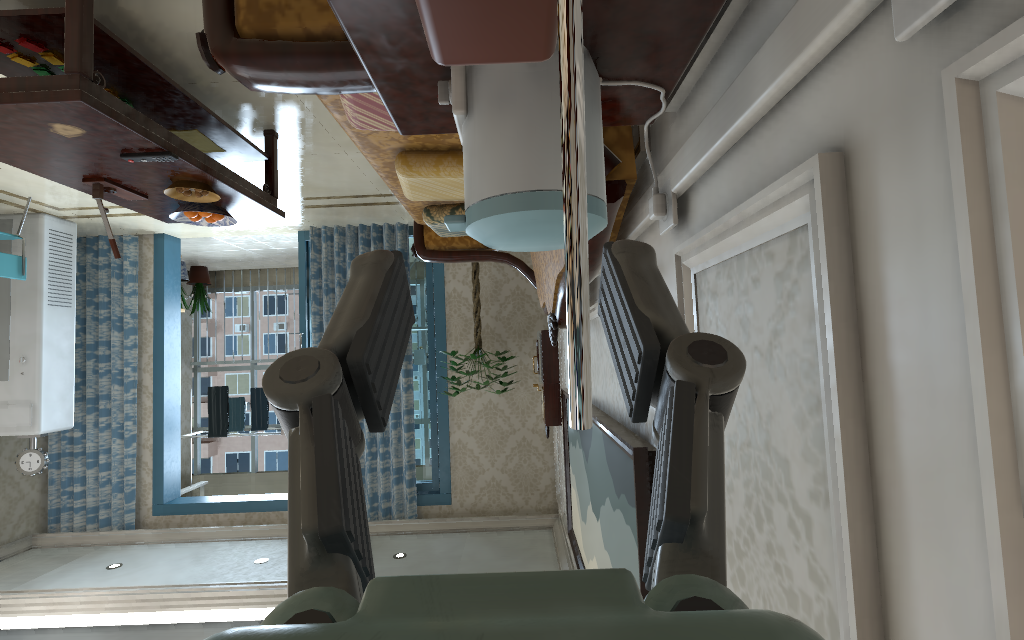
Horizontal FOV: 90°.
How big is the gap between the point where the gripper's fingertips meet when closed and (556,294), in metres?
1.626

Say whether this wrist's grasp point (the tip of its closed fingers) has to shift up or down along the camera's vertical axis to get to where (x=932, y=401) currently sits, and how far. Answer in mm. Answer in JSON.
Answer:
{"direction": "down", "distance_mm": 61}

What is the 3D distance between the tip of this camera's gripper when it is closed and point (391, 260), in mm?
32

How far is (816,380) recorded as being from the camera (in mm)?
495

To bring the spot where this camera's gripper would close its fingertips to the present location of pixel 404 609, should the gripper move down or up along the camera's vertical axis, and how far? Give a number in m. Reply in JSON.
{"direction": "down", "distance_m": 0.036}

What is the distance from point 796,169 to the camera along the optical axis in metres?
0.480

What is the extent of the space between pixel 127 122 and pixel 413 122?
129.2cm

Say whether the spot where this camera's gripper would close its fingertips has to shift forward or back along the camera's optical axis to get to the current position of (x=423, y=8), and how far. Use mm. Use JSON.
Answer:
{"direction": "forward", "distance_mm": 202}

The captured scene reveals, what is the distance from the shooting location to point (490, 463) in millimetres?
4412

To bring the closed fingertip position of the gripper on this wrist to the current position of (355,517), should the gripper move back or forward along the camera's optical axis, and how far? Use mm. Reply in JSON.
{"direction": "back", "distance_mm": 51}

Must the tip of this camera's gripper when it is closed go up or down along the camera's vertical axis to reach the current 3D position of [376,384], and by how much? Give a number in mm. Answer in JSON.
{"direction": "down", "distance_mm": 17}

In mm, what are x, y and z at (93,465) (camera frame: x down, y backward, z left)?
(1239, -4346, 3564)

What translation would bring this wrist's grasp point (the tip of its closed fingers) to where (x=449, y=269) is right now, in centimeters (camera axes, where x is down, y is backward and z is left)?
(-44.4, -438.7, 55.2)

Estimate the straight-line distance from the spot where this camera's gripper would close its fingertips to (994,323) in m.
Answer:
0.320

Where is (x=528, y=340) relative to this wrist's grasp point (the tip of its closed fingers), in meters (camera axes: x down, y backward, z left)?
(0.183, -4.339, -0.147)

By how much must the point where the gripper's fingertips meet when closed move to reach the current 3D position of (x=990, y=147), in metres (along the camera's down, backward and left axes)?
(-0.096, -0.157, -0.277)

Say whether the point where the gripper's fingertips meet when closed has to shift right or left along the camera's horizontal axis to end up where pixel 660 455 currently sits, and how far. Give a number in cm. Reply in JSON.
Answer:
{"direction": "right", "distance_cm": 2.9}

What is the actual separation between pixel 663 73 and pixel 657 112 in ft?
0.400

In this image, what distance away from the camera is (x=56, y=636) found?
3.293 meters

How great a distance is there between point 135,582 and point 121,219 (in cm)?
272.2
